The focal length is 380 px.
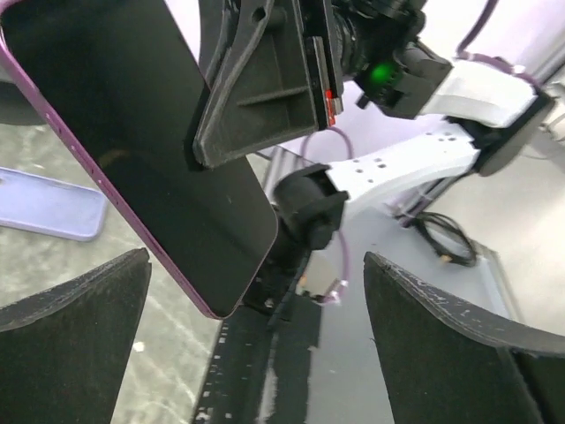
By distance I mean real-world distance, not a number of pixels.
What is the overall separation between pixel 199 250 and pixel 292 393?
31.2 cm

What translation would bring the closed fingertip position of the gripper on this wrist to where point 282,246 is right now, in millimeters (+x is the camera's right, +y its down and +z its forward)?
(11, 25, 339)

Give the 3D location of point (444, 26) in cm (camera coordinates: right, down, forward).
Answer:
(24.5, -28.0, 58.2)

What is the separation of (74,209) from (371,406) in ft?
1.384

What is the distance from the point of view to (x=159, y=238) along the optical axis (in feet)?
0.487

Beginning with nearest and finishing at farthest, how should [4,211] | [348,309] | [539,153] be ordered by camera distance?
[4,211] → [348,309] → [539,153]

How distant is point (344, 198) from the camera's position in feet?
1.459

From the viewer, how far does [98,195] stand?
0.473 meters

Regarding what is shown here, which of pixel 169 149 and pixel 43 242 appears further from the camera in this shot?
pixel 43 242

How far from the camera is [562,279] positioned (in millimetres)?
1103

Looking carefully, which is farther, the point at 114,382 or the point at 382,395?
the point at 382,395

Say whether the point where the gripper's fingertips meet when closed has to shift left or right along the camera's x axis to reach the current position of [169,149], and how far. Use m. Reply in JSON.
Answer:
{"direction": "left", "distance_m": 0.036}

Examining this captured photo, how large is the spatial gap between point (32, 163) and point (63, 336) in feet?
1.519

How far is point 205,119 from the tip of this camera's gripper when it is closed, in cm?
6.5

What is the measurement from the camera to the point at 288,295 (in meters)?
0.491

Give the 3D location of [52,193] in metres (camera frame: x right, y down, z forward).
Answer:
(-0.273, -0.022, 0.442)

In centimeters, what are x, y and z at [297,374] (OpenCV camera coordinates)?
(1.6, 18.5, 43.4)

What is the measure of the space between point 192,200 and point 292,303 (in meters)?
0.365

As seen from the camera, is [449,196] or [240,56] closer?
[240,56]

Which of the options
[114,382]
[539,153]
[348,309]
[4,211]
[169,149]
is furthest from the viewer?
[539,153]

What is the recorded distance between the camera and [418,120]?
0.682 meters

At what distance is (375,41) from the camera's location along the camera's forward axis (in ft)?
0.950

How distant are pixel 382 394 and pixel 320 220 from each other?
0.231 meters

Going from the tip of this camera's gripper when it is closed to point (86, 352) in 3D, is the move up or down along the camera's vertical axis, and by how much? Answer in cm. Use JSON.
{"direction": "down", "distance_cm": 1.9}

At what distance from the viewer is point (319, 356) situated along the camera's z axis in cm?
46.7

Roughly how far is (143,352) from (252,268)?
24.1 cm

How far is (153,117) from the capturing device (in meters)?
0.148
